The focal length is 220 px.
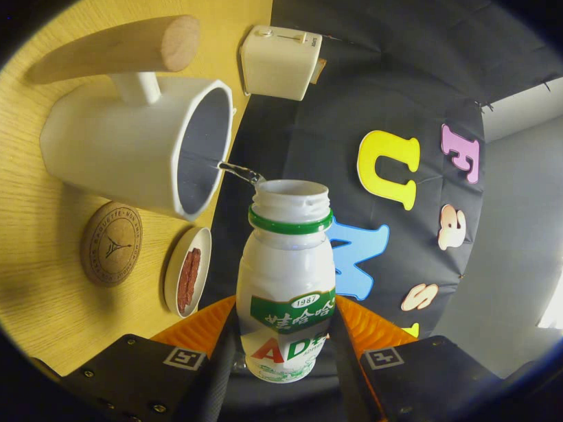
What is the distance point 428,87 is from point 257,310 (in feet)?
4.531

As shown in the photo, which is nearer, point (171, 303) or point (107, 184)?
point (107, 184)

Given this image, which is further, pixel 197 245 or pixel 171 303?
pixel 197 245

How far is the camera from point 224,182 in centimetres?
74.5

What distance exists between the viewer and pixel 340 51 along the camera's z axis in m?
0.783

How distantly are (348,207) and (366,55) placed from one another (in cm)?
89.1

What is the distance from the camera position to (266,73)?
418 millimetres

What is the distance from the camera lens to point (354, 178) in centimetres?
80.9

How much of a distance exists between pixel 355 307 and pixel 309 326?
0.032 metres

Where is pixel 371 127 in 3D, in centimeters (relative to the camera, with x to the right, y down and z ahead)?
(36.6, -39.4, 81.4)

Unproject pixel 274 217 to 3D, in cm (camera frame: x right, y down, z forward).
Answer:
(-0.3, 0.3, 9.5)

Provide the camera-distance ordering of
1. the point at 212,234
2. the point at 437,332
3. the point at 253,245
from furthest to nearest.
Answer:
1. the point at 437,332
2. the point at 212,234
3. the point at 253,245

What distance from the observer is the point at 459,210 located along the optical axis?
89.4 centimetres

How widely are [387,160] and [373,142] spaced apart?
0.101 meters

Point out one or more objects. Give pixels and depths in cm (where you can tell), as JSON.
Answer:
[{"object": "wooden table", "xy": [22, 180]}, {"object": "white cup", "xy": [131, 143], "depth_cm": 6.5}, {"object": "long wooden handle", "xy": [117, 50]}, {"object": "round cork coaster", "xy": [111, 243], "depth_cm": 14.8}, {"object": "small white bottle", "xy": [288, 276], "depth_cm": 9.6}, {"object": "small white dish", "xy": [188, 270], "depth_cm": 33.6}]

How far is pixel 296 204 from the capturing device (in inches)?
3.64

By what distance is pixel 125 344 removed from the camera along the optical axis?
6.0 centimetres

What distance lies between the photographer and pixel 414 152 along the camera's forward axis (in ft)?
2.779
